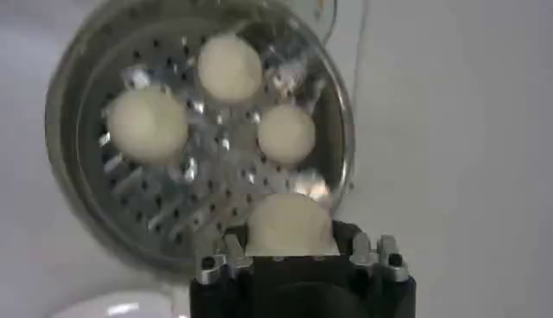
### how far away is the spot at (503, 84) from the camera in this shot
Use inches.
29.7 in

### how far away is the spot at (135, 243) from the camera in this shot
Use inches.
11.1 in

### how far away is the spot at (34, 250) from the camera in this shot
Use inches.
14.5 in

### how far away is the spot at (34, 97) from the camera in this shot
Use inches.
15.1 in

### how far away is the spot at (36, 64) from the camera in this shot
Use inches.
15.3 in

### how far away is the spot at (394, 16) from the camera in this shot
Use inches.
25.2 in

